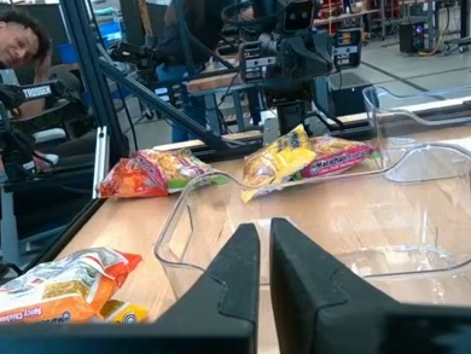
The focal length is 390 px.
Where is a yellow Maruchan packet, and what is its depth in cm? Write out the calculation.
Position in the image: (283, 158)
Endpoints: (244, 182), (309, 143)
Size in pixels = sqrt((309 - 244)^2 + (182 - 143)^2) = 76 px
Physical size: about 10.9 cm
Depth = focal length * physical size / size in pixels = 390 * 10.9 / 76 = 55.9 cm
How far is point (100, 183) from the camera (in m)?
0.681
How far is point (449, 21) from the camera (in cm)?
496.3
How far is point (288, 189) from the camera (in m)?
0.584
